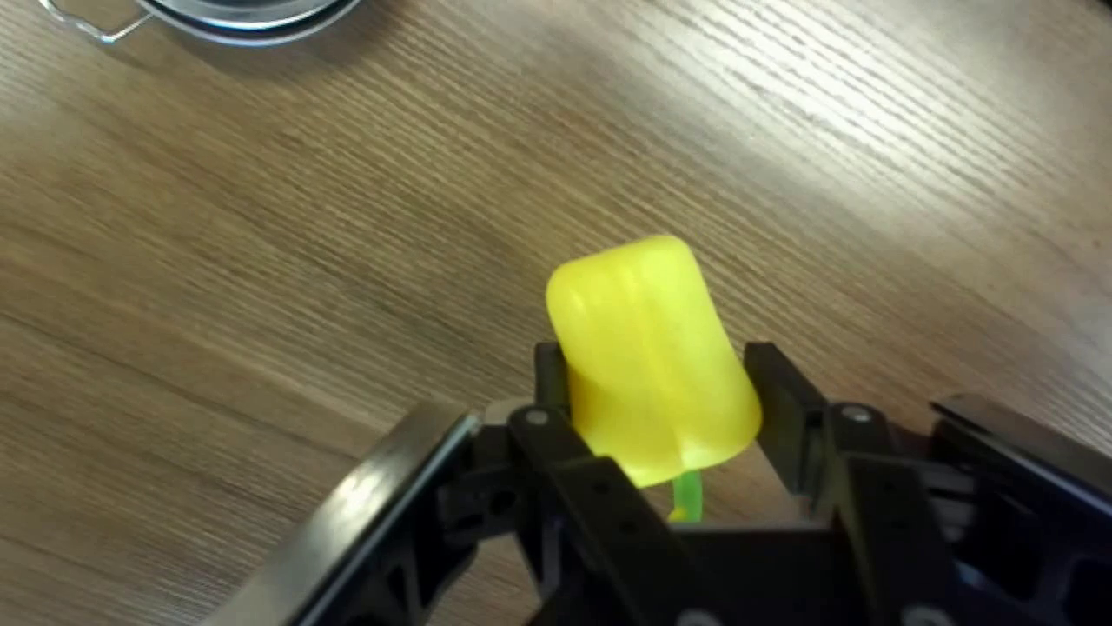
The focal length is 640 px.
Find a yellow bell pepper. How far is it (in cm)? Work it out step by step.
Location: (642, 339)
Opposite edges: (608, 249), (687, 472)
Apparent size = √((687 - 608)² + (472 - 249)²) = 237 px
Real size ≈ 5.8 cm
Depth = focal length · real size / apparent size = 640 · 5.8 / 237 = 15.7 cm
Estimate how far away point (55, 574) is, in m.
0.272
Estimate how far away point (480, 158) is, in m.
0.234
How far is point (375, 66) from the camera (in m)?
0.224
